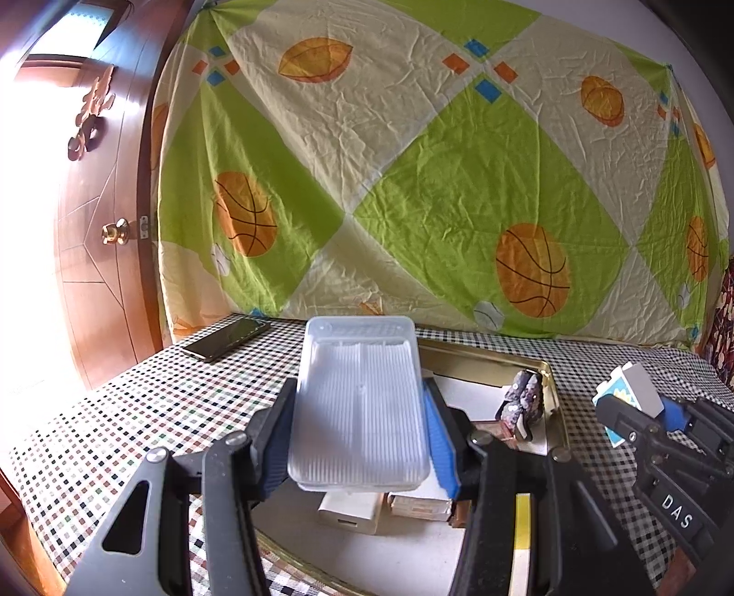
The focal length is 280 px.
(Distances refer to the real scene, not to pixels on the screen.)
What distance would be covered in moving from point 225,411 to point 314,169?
0.389m

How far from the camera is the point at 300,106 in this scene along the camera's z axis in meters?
0.378

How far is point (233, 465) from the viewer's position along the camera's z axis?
6.2 centimetres

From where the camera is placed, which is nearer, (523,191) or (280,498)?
(280,498)

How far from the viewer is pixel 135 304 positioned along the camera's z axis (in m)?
0.537

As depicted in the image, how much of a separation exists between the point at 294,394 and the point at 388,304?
39.7cm

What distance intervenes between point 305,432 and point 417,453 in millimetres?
42

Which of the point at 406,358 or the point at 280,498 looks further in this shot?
the point at 280,498

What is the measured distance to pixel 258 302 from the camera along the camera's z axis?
1.671 ft

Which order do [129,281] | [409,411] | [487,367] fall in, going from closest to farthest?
[409,411] < [487,367] < [129,281]

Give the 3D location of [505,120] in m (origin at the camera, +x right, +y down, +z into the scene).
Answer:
(0.238, -0.314, 0.330)

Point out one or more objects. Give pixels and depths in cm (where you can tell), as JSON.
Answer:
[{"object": "gold metal tray", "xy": [489, 362], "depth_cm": 30.3}, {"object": "wooden door", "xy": [92, 229]}, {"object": "black phone", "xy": [227, 338], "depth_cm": 43.0}, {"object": "clear ribbed plastic box", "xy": [360, 399]}, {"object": "basketball-print sheet", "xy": [436, 184], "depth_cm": 39.0}, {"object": "small white box", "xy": [351, 511], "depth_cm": 13.8}]

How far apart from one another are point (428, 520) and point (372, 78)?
568 millimetres

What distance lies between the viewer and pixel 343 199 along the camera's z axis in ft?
1.428

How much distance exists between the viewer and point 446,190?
1.279ft

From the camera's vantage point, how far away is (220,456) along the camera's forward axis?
6.3cm

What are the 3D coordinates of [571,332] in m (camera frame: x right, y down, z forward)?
(0.406, 0.037, 0.423)

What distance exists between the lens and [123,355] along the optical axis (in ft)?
1.981
